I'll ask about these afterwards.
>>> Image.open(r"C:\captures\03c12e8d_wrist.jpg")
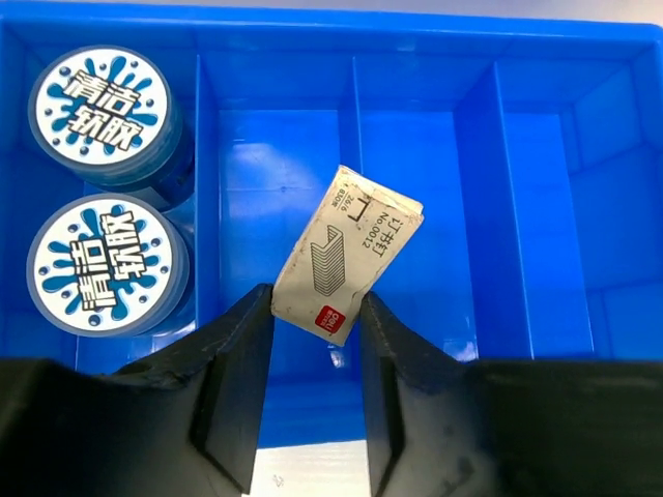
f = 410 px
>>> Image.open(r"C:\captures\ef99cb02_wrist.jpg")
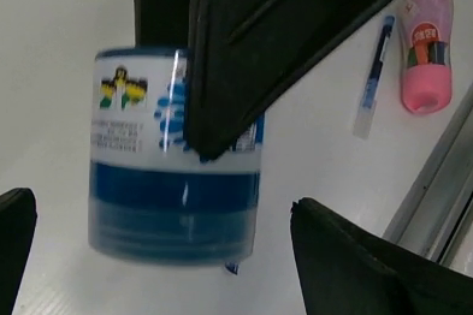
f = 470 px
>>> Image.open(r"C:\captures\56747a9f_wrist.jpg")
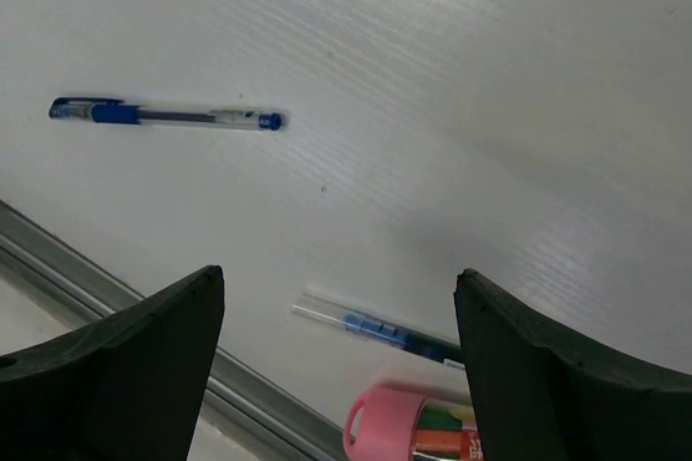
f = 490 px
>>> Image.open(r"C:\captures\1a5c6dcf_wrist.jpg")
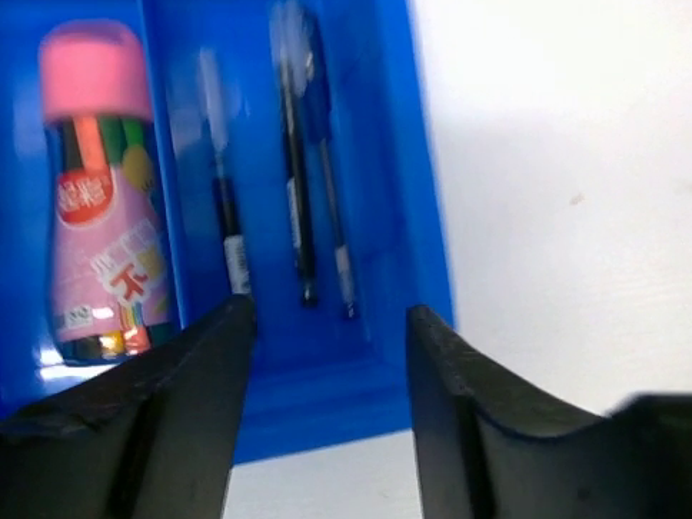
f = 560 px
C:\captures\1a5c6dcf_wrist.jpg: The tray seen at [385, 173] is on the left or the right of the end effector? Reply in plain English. In the photo, the tray seen at [385, 173] is found to the right of the gripper.
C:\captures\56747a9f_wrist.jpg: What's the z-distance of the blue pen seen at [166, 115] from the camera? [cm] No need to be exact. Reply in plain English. The picture puts the blue pen seen at [166, 115] at a depth of 25 centimetres.
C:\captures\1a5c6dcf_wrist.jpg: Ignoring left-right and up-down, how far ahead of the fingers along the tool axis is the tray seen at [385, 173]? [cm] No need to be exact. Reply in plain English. Projected onto the approach axis, the distance from the fingertips to the tray seen at [385, 173] comes to 7 centimetres.
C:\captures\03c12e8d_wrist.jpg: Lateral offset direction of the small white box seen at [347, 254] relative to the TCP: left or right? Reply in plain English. For alignment with the small white box seen at [347, 254], the direction of travel is right.
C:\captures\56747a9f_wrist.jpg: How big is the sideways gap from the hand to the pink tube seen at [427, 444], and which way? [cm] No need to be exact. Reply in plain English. I need to move sideways to line up with the pink tube seen at [427, 444], and the move is 4 centimetres to the right.
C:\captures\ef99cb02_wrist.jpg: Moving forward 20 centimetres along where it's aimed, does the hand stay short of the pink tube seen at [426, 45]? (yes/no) yes
